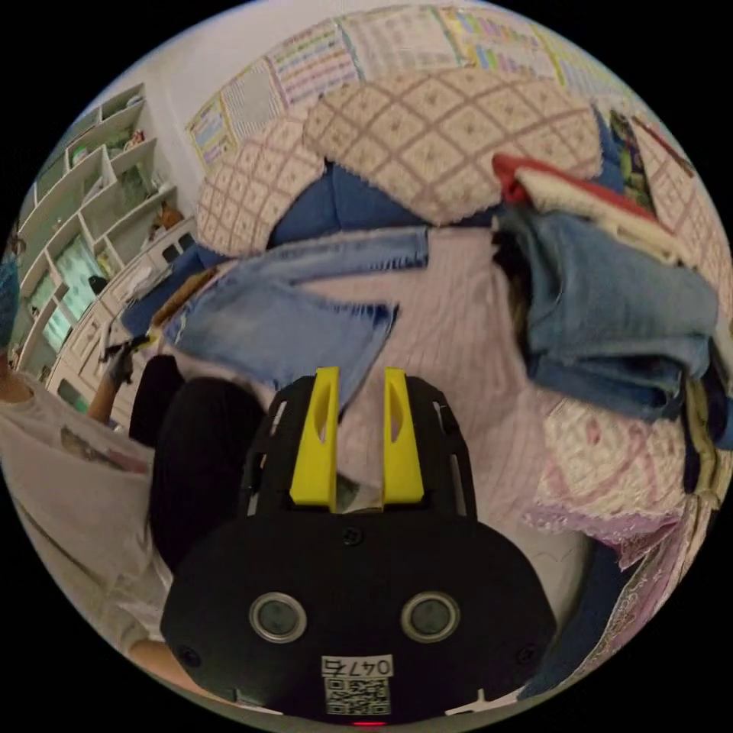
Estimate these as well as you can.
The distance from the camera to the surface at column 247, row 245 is 37.5 inches.
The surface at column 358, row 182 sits 23.9 inches from the camera.
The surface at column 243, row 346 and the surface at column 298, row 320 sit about 6.4 inches from each other.
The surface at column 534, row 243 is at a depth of 8.2 inches.
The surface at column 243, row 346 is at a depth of 19.3 inches.
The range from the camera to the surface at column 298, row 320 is 19.3 inches.
